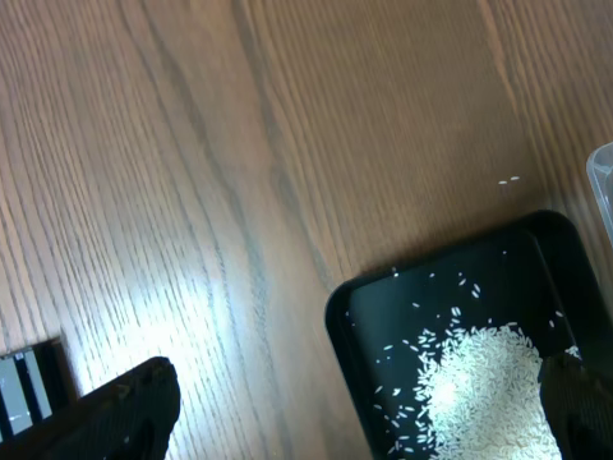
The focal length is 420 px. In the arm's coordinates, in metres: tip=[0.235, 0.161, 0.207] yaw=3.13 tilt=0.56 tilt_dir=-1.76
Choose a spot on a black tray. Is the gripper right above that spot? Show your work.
Black tray: at (525, 262)
Where the gripper would land: (325, 303)
Error right in the image ≈ 0.155 m
Error up in the image ≈ 0.031 m
Image right, in the arm's axes = (cos(yaw), sin(yaw)) = (cos(3.13), sin(3.13)) = (-1.000, 0.012)
Image up, in the arm's axes = (-sin(yaw), cos(yaw)) = (-0.012, -1.000)
Move = error right × image right + error up × image up = 0.155 × (-1.000, 0.012) + 0.031 × (-0.012, -1.000) = (-0.155, -0.029) m
Goal = tip + move = (0.235, 0.161) + (-0.155, -0.029) = (0.080, 0.132) m
Length of the move = √((-0.155)² + (-0.029)²) = 0.158 m
Lined up (within 0.02 m)? 0.158 ≥ 0.02, so no
